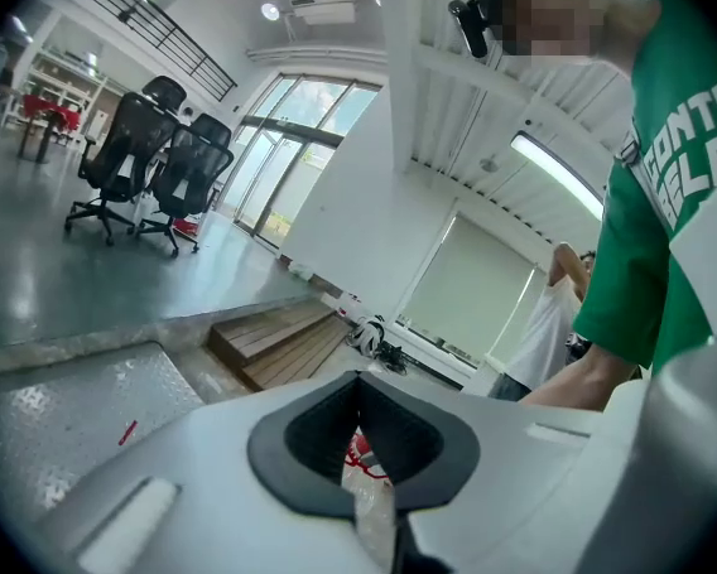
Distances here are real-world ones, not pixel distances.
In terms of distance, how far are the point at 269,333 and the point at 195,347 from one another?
54.3 centimetres

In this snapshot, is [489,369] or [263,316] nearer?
[263,316]

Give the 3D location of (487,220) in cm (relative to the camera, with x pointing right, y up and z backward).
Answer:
(204.4, 105.1, -259.6)

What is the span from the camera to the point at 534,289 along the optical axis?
8.698 ft

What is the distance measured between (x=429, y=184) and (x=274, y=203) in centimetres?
302.0

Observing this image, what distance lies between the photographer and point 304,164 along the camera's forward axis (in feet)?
11.315

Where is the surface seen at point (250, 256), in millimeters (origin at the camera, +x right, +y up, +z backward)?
(-1539, 430, -2501)

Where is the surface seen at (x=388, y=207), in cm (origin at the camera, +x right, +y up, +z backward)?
(47.0, 126.1, -287.4)

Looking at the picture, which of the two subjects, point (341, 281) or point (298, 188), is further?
point (298, 188)

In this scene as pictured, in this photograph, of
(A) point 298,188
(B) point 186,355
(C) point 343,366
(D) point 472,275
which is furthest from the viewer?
(A) point 298,188

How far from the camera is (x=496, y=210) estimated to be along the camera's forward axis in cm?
252.1

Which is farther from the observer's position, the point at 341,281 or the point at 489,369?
the point at 341,281

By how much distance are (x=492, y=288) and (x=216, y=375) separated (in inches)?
142.99

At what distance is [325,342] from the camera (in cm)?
195.9

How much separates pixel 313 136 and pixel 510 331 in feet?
17.408

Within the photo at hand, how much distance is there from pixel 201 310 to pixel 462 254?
331.8 cm

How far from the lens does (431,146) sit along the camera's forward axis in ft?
7.060

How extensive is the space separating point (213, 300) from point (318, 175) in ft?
10.534

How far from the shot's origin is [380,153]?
2843mm

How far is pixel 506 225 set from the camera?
2.534 metres

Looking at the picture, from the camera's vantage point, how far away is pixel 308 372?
1.379m

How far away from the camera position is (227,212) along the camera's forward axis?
388.7 cm

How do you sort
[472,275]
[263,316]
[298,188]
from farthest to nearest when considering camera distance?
[298,188]
[472,275]
[263,316]
